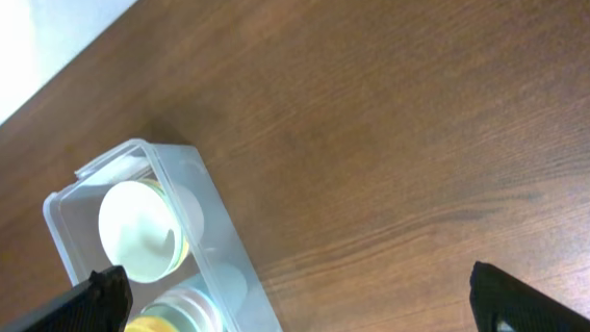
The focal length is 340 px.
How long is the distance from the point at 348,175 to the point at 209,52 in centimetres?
22.7

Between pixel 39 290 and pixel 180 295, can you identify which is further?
pixel 39 290

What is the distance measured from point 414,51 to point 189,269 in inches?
15.20

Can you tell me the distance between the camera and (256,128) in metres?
0.403

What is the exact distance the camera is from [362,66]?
0.353m

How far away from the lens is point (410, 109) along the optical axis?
0.341 meters

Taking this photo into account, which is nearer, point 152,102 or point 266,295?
point 266,295

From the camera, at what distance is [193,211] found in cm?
36.2

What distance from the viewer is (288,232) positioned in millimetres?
403

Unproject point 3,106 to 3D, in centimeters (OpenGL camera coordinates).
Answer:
(-47.3, 9.6, -53.8)

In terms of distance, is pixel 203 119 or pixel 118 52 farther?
pixel 118 52

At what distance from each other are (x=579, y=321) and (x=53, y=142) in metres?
0.645

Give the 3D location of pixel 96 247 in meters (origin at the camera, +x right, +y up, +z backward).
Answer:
(-0.256, -0.105, -0.432)

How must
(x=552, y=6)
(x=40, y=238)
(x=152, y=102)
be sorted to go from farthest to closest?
(x=40, y=238) > (x=152, y=102) > (x=552, y=6)

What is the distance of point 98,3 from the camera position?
422mm

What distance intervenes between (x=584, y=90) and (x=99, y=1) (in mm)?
535

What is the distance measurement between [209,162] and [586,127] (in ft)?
1.279

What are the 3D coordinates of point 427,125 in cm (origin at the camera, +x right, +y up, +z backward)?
(13.2, 4.1, -33.7)

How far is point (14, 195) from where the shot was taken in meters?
0.582

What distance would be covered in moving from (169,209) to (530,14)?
0.402 meters

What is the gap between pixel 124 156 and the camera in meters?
0.375

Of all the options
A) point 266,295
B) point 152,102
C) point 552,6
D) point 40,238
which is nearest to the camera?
point 552,6

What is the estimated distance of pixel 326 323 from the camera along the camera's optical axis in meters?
0.398
